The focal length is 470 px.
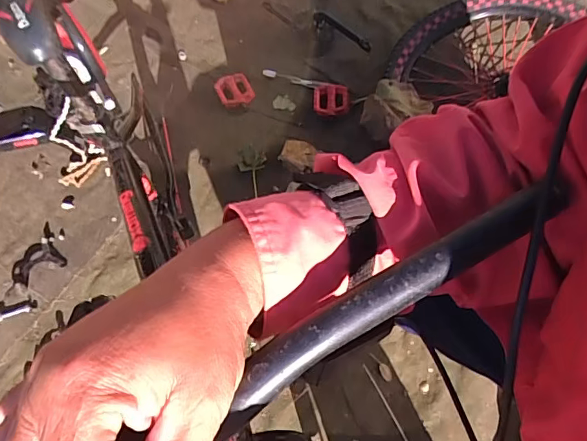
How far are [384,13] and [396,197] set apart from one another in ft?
3.09

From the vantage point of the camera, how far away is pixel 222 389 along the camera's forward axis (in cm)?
20.4

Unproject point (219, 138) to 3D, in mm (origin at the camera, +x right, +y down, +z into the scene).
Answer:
(-160, -178, 1052)

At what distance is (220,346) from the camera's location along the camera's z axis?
0.684 feet

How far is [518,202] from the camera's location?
24.0 centimetres

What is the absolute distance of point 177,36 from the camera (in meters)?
1.18

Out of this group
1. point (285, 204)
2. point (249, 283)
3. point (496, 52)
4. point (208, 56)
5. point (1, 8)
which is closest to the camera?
point (249, 283)

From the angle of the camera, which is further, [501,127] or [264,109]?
[264,109]

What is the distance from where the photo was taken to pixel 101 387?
18.4 cm

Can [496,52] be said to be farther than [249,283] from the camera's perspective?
Yes

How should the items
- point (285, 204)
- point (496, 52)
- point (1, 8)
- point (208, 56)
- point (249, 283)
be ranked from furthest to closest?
1. point (208, 56)
2. point (496, 52)
3. point (1, 8)
4. point (285, 204)
5. point (249, 283)

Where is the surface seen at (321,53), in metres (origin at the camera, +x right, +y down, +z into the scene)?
(0.067, -0.380, 1.086)

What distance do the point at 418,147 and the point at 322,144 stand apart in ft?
2.38

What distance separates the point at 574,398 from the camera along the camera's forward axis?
0.24m

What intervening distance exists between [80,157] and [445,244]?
3.200 feet

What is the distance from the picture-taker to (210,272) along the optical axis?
0.22 m

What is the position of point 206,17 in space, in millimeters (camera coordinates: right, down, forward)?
(-213, -503, 1206)

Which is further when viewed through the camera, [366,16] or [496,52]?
[366,16]

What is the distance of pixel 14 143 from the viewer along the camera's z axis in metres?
1.04

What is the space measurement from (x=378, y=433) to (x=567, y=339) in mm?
556

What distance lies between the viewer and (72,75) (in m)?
0.59

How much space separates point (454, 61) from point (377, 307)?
37.16 inches

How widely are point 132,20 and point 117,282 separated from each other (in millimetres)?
633
